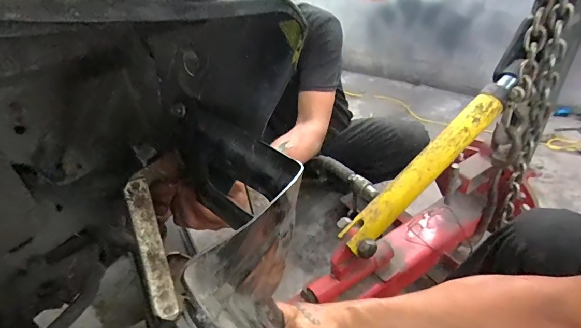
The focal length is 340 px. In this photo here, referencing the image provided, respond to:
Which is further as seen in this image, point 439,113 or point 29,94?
point 439,113

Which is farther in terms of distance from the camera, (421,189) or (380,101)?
(380,101)

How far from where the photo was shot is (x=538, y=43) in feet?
2.016

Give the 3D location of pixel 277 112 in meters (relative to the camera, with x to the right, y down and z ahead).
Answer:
(-0.032, -0.130, 0.861)

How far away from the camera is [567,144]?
1.320 m

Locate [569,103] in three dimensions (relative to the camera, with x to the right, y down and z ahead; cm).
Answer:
(115.3, -24.9, 139.4)

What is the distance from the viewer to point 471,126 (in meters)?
0.665

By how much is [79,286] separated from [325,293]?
1.481ft

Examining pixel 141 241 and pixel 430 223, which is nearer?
pixel 141 241

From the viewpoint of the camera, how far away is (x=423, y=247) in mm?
782

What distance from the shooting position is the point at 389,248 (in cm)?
73.2

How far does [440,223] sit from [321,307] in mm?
550

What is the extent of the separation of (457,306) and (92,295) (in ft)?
1.974

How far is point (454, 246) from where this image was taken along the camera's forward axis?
2.725ft

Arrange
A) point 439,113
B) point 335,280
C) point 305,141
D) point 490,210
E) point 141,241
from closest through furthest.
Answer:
point 141,241 → point 305,141 → point 335,280 → point 490,210 → point 439,113

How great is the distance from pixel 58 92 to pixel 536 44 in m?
0.765

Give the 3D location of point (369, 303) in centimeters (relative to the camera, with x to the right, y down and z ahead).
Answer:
(9.6, 17.0, 41.0)

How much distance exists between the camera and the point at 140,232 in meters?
0.344

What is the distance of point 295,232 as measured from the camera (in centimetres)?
109.9

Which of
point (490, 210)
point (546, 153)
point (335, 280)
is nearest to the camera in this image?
point (335, 280)

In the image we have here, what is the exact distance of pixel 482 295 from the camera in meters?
0.374

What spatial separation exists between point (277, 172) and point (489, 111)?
585 mm

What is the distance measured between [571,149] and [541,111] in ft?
2.801
